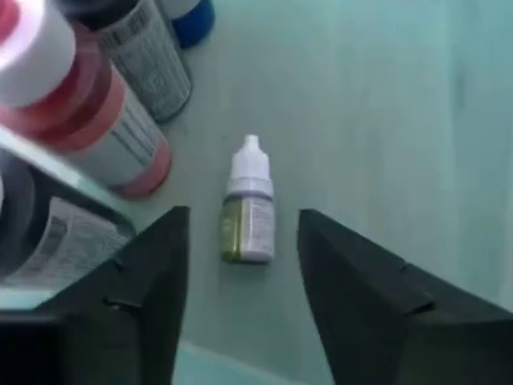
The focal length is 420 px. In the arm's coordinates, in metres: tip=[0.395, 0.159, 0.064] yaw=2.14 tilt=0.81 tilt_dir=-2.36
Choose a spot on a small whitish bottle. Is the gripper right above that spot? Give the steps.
Small whitish bottle: pixel (248, 207)
Where the gripper would land: (269, 264)
Offset right in the image: about -0.006 m
Offset up in the image: about 0.020 m
Image right, in the arm's axes = (cos(yaw), sin(yaw)) = (cos(2.14), sin(2.14)) = (-0.539, 0.842)
Image up, in the arm's axes = (-sin(yaw), cos(yaw)) = (-0.842, -0.539)
Move = offset right * image right + offset up * image up = -0.006 * (-0.539, 0.842) + 0.020 * (-0.842, -0.539) = (-0.014, -0.016) m
Target = tip + move = (0.395, 0.159) + (-0.014, -0.016) = (0.381, 0.143) m
Length of the move = sqrt((-0.014)^2 + (-0.016)^2) = 0.021 m
Lined up (within 0.02 m)? 0.021 >= 0.02, so no
